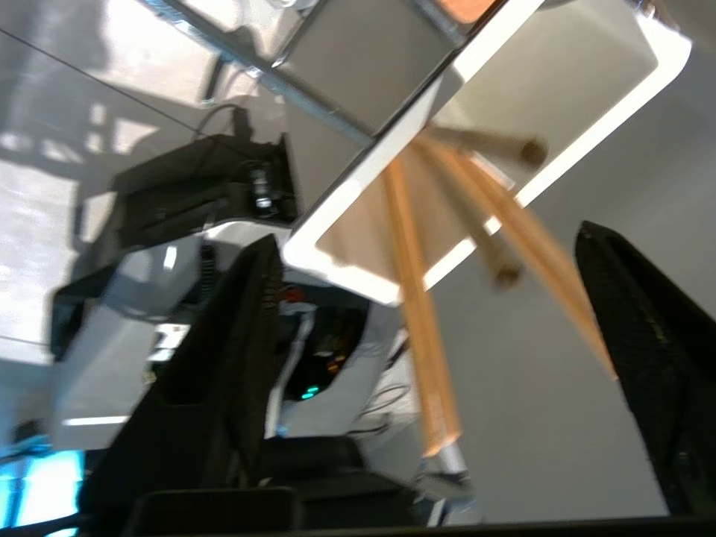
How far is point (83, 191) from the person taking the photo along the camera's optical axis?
2.769 feet

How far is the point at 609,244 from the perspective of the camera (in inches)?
4.26

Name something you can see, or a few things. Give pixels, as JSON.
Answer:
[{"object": "chopsticks", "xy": [423, 329]}]

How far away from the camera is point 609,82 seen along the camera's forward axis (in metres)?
0.18

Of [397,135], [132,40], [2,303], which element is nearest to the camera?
[397,135]

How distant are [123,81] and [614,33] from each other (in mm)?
711

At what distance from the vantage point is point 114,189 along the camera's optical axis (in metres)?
0.85

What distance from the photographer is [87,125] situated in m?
0.76

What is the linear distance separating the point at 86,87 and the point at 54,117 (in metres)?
0.07

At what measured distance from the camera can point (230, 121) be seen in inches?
31.17

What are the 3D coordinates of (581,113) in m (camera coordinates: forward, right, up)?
(0.192, 0.091, 0.063)

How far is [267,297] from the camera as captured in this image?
0.364 ft

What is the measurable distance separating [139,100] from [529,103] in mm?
688

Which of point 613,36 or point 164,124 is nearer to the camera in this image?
point 613,36

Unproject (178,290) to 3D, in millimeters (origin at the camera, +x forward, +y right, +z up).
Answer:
(700, -250, -31)

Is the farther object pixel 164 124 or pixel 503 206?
pixel 164 124

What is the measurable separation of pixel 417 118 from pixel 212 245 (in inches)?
20.42

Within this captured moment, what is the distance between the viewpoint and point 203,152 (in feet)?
2.71
